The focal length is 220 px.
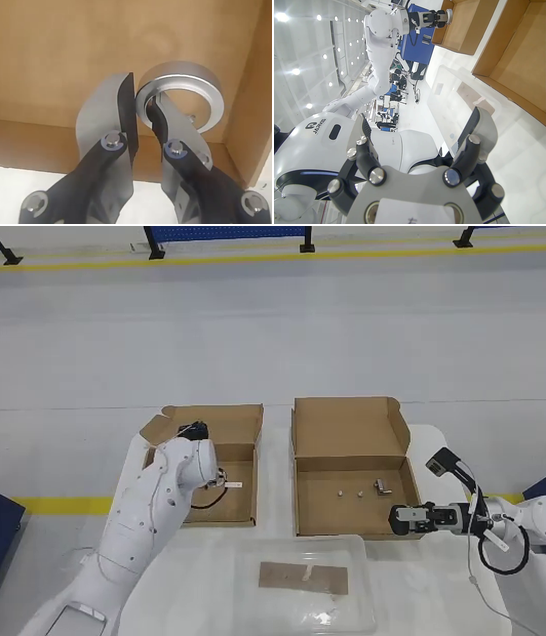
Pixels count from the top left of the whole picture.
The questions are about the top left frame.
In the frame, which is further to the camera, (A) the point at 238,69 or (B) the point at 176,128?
(A) the point at 238,69

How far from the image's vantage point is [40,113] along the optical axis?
25.0 centimetres

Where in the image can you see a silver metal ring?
[191, 78]

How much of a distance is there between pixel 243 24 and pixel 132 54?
112 mm

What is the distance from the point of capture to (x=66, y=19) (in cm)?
20.5

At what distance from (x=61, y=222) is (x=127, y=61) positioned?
176 mm

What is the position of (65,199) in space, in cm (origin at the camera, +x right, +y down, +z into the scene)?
(-2.3, 2.9, 7.4)

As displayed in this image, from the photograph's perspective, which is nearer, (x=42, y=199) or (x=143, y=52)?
(x=42, y=199)

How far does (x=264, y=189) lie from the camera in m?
0.293

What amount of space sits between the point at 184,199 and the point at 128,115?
1.91 inches

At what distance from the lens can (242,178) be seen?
0.209 metres

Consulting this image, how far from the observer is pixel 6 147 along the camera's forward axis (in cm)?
22.4

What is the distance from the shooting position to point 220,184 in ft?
0.261

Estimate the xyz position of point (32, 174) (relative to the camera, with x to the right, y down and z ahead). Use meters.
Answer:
(-0.142, 0.086, 0.308)

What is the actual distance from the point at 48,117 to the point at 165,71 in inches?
7.25

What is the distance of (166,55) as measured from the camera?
0.703 ft

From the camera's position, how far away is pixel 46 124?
25.7 centimetres

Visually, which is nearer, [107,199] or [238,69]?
[107,199]
